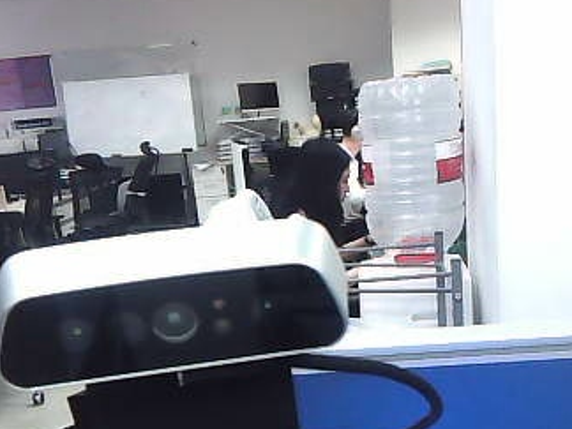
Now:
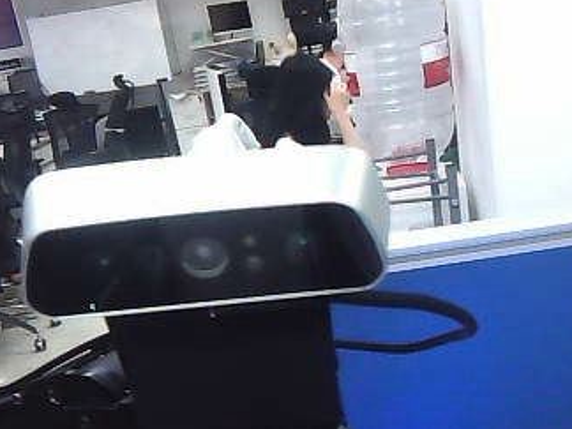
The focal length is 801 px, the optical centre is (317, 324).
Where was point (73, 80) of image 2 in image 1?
[101, 142]
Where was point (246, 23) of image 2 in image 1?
[273, 103]
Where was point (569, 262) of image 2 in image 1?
[557, 375]
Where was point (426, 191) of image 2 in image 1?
[432, 282]
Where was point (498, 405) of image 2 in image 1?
out of view
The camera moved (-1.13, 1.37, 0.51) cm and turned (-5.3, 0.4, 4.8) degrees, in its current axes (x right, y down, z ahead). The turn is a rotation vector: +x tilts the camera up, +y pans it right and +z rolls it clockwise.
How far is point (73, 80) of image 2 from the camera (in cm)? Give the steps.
Same point in image 1: (101, 142)
Lens distortion: small
Without the rotation = (101, 142) rotated by (5.3, -0.4, -4.8) degrees = (72, 82)
Disparity in y = 82 - 80 = 2 px, too small to triangulate
Estimated depth ≈ 597.8 cm
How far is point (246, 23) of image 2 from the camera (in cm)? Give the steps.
Same point in image 1: (273, 103)
Lens distortion: small
Without the rotation = (273, 103) rotated by (5.3, -0.4, -4.8) degrees = (244, 26)
Disparity in y = 26 - 23 = 3 px, too small to triangulate
Estimated depth ≈ 584.8 cm
